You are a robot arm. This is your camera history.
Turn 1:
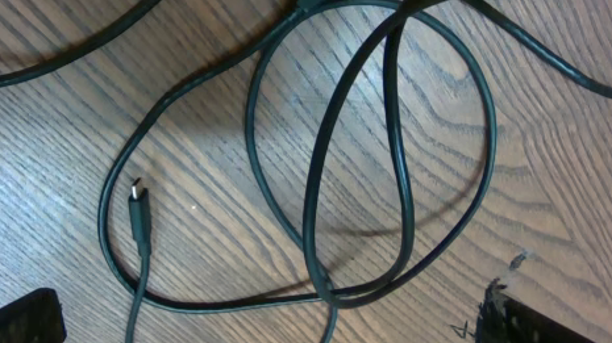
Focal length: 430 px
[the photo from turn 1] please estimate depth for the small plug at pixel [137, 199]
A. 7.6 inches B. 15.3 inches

A. 7.6 inches

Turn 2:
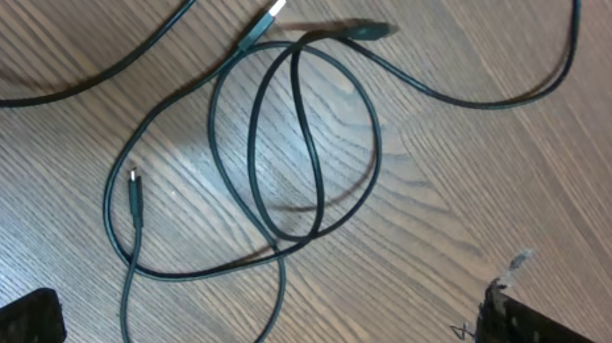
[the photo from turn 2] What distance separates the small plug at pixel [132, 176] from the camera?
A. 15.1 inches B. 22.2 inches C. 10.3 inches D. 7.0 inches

C. 10.3 inches

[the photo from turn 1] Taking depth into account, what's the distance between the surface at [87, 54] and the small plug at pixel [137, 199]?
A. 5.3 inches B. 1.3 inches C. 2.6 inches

C. 2.6 inches

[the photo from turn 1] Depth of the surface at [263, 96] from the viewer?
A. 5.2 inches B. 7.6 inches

B. 7.6 inches

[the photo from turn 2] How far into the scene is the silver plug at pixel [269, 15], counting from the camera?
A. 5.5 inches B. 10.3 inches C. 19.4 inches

B. 10.3 inches

